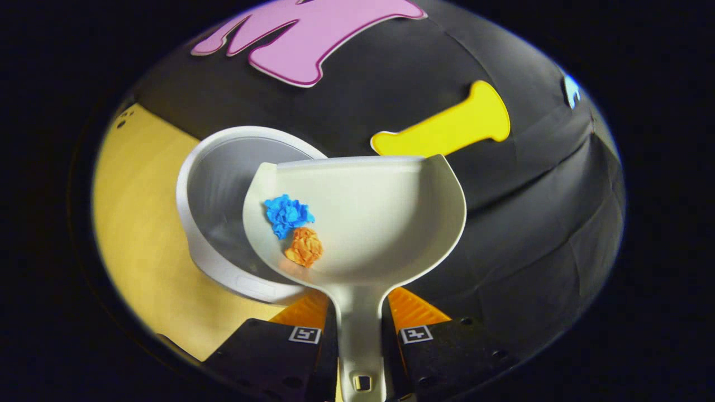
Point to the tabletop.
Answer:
(139, 234)

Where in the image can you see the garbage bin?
(223, 190)

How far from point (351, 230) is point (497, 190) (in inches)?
20.31

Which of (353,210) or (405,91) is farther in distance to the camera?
(405,91)

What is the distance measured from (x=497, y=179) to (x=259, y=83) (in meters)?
0.672

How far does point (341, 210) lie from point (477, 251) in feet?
1.759

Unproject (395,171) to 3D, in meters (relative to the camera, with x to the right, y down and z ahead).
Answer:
(0.041, -0.042, 0.191)

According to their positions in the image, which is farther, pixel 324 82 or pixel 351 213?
pixel 324 82

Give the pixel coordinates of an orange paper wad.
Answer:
[305, 247]

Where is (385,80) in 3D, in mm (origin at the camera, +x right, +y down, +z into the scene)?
(50, -265, 254)

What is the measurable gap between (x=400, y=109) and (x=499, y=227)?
50.2 centimetres

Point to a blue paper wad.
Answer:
[286,214]

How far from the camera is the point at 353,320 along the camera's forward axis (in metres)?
0.098

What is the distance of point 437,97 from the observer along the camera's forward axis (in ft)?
0.891

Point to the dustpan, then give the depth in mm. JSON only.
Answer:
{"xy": [379, 223], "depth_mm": 177}

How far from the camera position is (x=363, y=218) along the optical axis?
18.0 centimetres

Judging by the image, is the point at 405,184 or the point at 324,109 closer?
the point at 405,184

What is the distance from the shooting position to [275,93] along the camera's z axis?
0.267 metres

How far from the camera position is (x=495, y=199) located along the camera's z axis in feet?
1.454

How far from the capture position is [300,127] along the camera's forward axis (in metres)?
0.340

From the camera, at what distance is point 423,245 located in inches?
6.29

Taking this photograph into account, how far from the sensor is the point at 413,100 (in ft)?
0.933
